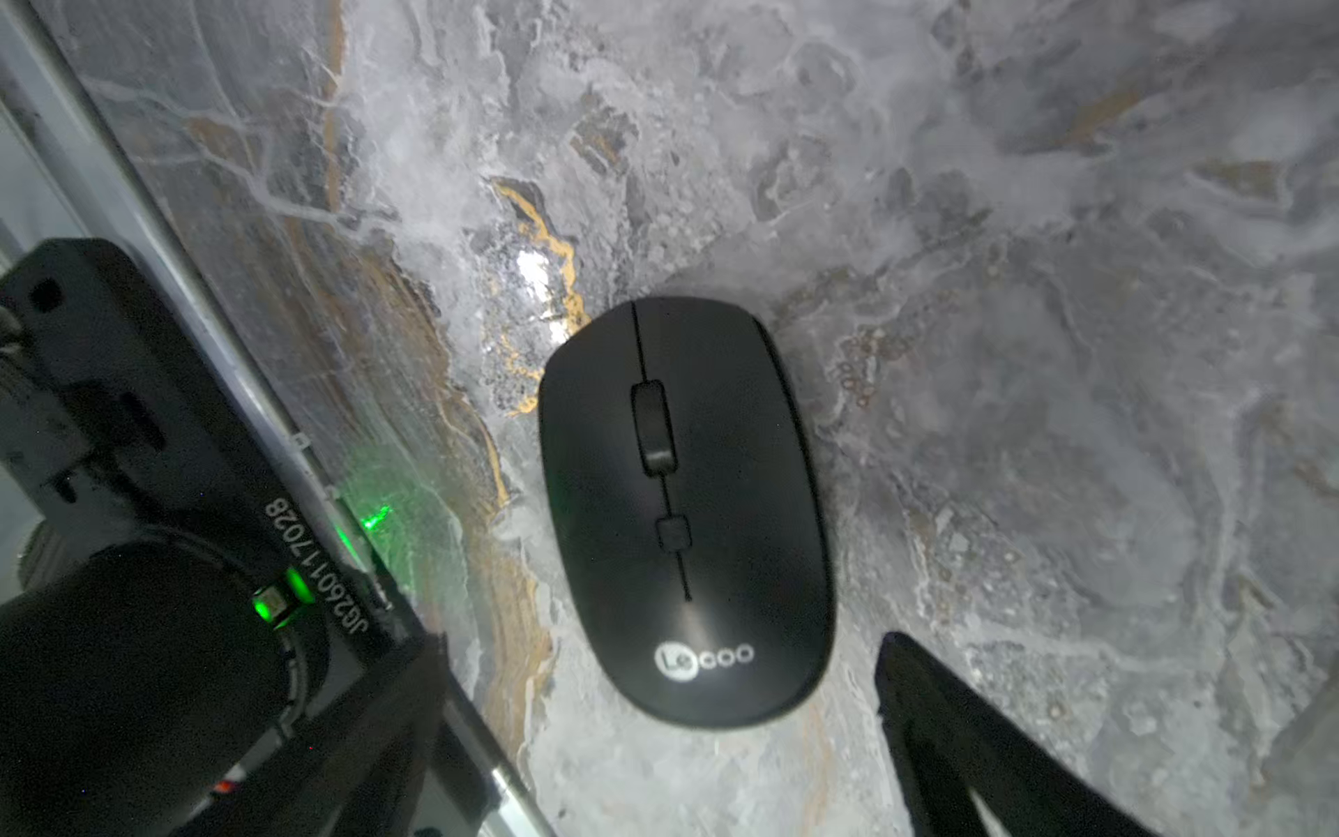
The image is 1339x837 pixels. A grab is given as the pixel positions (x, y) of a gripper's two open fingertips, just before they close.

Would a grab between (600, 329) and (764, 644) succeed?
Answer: No

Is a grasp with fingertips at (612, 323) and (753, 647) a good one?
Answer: No

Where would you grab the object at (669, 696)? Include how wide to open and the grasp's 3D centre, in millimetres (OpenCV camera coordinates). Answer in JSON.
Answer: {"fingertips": [[535, 517], [862, 460]], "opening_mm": 80, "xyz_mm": [6, 20, 112]}

